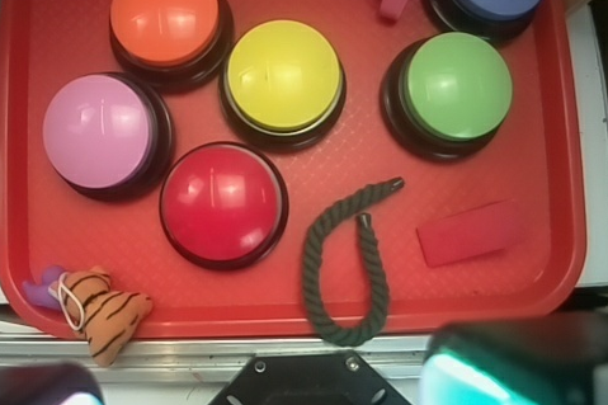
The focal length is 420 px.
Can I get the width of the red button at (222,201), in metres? 0.081 m
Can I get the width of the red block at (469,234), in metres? 0.032 m
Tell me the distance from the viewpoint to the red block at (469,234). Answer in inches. 11.2 in
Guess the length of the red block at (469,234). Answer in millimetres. 70 mm
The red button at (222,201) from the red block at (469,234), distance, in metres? 0.169 m
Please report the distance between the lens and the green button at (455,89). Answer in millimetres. 262 mm
